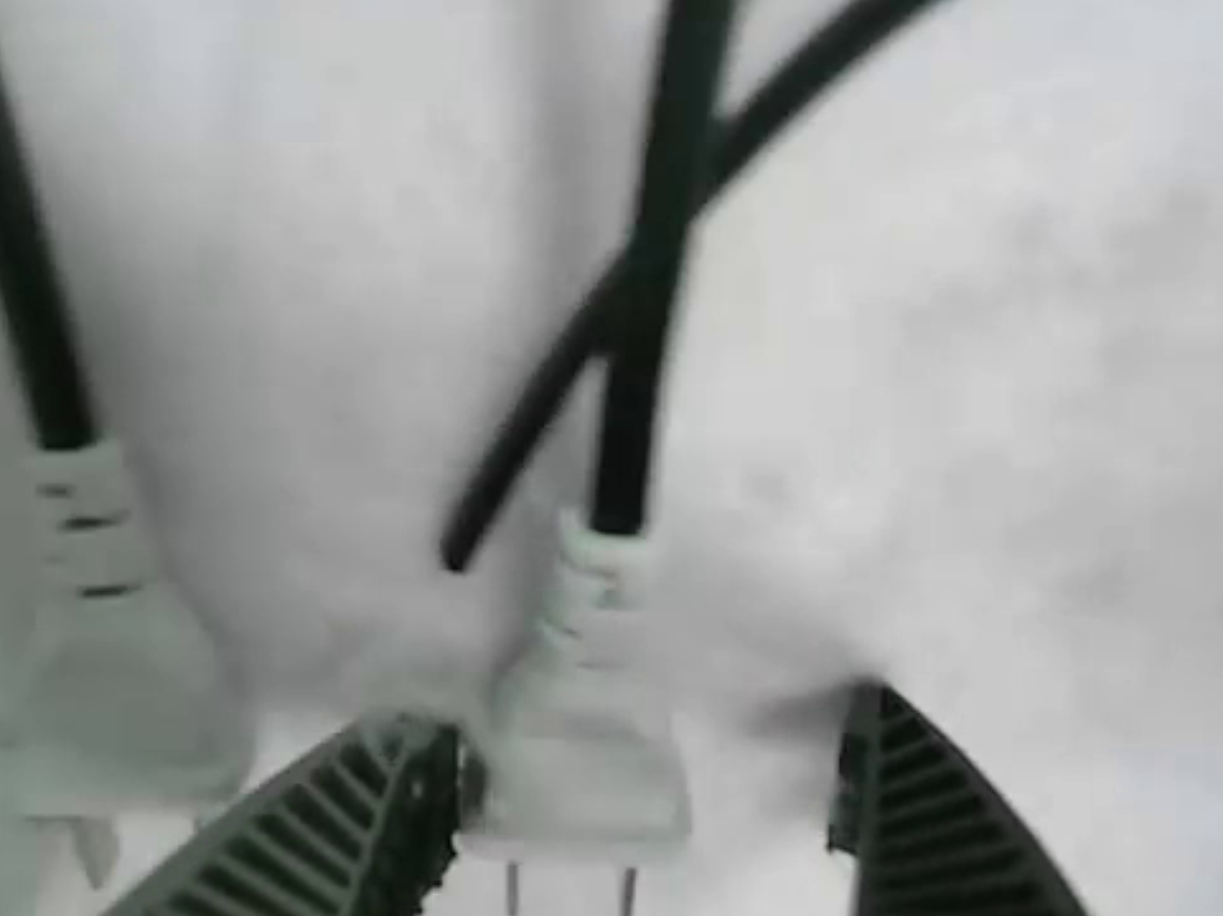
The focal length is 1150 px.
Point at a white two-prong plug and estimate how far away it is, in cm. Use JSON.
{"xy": [578, 762], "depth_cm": 11.6}
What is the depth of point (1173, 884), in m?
0.137
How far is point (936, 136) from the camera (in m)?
0.083
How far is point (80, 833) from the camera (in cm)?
12.9
